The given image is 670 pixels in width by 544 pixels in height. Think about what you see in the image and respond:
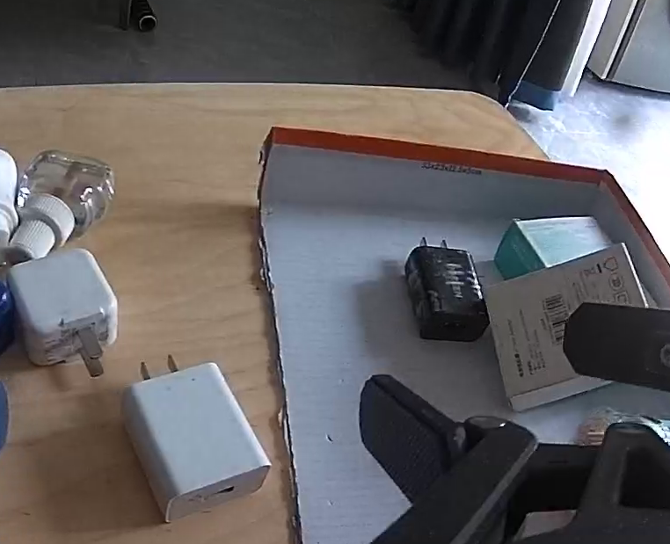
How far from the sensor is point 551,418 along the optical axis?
0.997 feet

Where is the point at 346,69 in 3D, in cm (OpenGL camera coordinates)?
(3.5, 42.4, -136.6)

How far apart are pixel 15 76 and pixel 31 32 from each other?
181mm

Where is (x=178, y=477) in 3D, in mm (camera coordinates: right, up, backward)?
(-51, -70, -213)

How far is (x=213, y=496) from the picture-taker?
0.226m

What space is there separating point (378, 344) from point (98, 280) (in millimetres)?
131

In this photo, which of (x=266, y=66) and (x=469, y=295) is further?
(x=266, y=66)

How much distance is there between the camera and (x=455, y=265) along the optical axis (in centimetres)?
33.3

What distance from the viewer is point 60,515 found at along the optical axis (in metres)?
0.213

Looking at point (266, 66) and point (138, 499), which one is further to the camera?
point (266, 66)

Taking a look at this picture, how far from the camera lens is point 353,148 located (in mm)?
352

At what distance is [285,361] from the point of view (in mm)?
291

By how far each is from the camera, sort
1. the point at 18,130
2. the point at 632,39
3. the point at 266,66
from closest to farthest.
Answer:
1. the point at 18,130
2. the point at 266,66
3. the point at 632,39

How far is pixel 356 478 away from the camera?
0.257m

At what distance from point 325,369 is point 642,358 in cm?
17.0

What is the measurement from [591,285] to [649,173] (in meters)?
1.367

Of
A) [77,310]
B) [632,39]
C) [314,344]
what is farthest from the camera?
[632,39]

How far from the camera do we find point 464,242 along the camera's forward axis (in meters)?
0.378

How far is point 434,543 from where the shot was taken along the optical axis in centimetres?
7.3

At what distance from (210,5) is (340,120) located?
3.745 feet

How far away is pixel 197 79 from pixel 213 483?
42.78 inches

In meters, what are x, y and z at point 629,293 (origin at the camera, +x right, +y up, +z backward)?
(0.137, -0.010, -0.285)
